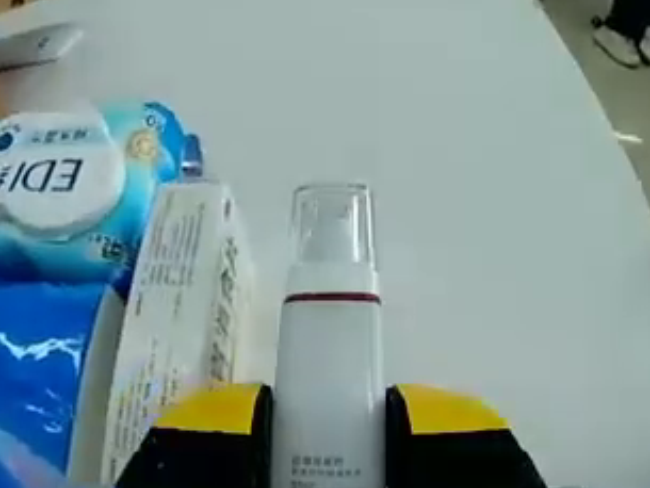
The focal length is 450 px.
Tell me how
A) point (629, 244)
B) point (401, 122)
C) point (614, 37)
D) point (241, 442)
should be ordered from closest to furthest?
point (241, 442) → point (629, 244) → point (401, 122) → point (614, 37)

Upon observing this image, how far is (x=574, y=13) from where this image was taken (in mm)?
1880

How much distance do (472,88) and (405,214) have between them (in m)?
0.117

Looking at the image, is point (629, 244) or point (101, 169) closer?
point (101, 169)

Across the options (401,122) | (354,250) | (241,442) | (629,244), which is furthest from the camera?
(401,122)

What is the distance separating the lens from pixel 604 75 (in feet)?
5.288

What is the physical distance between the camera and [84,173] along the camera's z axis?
16.4cm

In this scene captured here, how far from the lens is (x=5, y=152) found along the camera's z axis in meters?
0.170

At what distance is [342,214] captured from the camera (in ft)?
0.410

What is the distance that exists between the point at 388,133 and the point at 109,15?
1.041 feet

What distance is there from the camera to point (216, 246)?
14.5 centimetres

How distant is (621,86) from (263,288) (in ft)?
6.631

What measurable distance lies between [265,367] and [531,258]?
0.134 meters

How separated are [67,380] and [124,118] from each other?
0.124 m

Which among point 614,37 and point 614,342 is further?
point 614,37

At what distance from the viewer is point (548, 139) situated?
0.247m

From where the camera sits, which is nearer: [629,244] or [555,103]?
[629,244]

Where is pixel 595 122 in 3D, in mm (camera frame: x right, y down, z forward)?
(184, -76, 258)

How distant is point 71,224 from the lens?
15.5 centimetres

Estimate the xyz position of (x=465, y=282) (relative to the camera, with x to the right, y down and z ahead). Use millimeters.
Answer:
(64, 18, 200)

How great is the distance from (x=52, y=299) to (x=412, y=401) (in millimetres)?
126

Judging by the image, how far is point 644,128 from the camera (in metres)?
1.434

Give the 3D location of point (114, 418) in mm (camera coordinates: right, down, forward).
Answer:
(-58, 51, 111)
